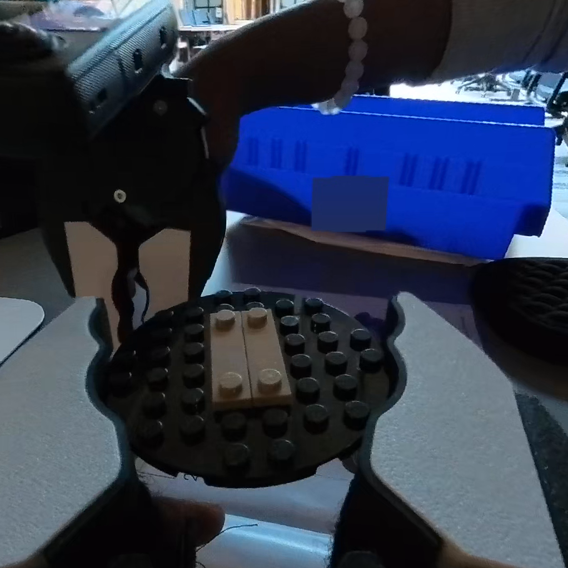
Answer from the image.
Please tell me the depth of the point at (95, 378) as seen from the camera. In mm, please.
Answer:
89
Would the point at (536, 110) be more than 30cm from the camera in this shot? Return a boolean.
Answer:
True
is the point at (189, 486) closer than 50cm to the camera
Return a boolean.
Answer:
True
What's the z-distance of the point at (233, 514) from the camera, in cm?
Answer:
17.5
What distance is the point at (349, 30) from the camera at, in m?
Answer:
0.266
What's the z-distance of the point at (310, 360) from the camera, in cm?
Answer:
10.2
